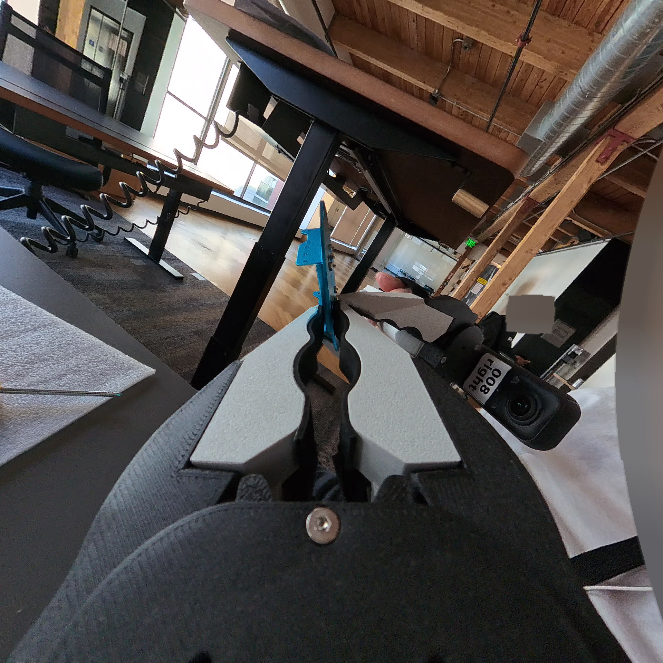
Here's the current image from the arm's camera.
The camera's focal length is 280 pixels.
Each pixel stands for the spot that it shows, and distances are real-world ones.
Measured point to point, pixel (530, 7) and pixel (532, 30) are 7.7 inches apart.
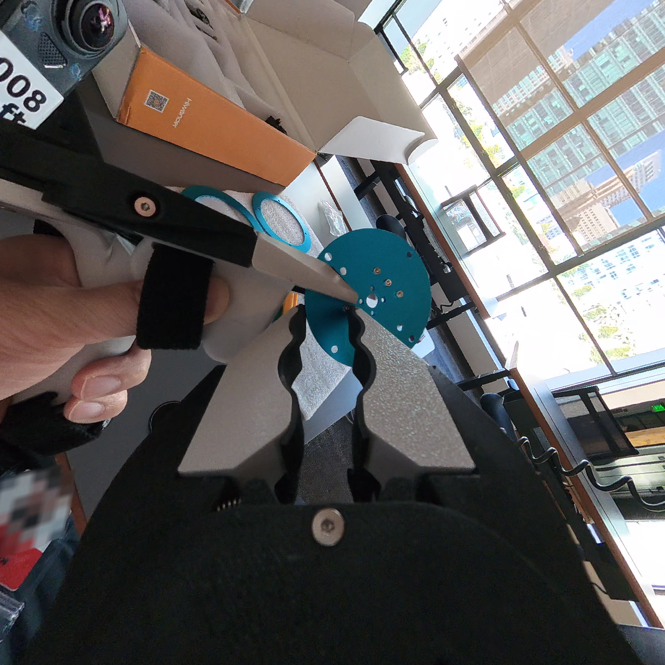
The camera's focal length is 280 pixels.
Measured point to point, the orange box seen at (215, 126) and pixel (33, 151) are 14.4 inches apart.
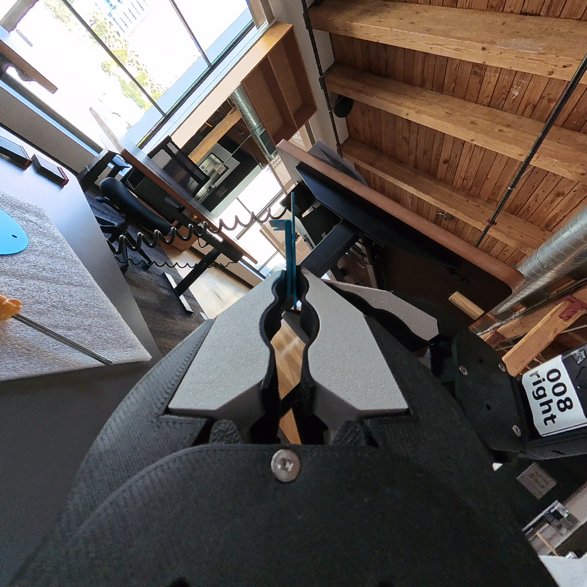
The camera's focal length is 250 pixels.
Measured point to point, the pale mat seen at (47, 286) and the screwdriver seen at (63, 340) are 3.1 inches apart.
